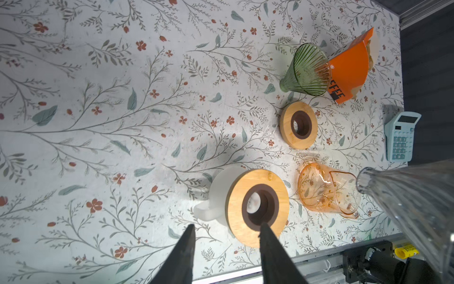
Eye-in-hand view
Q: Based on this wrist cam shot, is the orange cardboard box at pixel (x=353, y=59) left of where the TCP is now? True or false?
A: false
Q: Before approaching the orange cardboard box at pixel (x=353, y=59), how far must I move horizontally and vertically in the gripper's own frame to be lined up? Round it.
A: 27 cm right / 8 cm up
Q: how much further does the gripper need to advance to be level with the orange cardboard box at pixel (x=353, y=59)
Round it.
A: 31 cm
